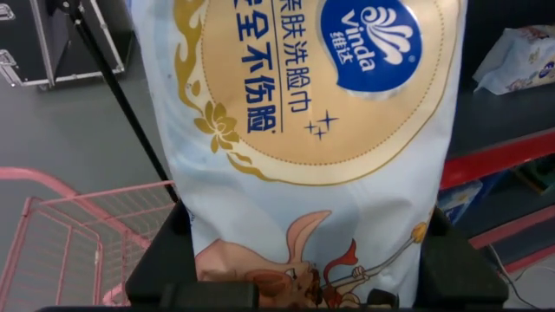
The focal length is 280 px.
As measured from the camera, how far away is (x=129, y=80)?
230.8 cm

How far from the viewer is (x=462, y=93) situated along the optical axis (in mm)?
561

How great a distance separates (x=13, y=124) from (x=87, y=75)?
1.886ft

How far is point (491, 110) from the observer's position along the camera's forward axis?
52.2 cm

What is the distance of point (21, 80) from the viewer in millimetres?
2034

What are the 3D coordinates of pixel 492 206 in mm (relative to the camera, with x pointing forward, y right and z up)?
(883, 680, -143)

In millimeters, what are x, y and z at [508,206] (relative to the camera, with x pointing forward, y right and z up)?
(886, 731, -144)

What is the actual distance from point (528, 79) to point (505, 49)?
0.077m

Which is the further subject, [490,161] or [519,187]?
[519,187]

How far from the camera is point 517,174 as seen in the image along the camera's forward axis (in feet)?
3.101

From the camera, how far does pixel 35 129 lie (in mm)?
1915

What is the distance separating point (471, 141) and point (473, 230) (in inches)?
20.00

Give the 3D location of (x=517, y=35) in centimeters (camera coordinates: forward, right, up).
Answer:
(50.8, 43.4, 22.4)

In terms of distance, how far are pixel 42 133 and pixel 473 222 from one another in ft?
7.831

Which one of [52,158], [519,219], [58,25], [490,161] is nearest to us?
[490,161]

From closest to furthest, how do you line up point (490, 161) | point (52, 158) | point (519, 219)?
1. point (490, 161)
2. point (519, 219)
3. point (52, 158)

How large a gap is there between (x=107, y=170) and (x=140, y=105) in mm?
619

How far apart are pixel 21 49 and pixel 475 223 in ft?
8.757

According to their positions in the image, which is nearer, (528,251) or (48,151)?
(528,251)

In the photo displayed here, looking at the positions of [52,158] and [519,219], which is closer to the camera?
[519,219]

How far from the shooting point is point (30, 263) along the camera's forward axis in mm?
1267

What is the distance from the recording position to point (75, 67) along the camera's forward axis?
2109 mm

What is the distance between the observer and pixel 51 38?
1.929 ft
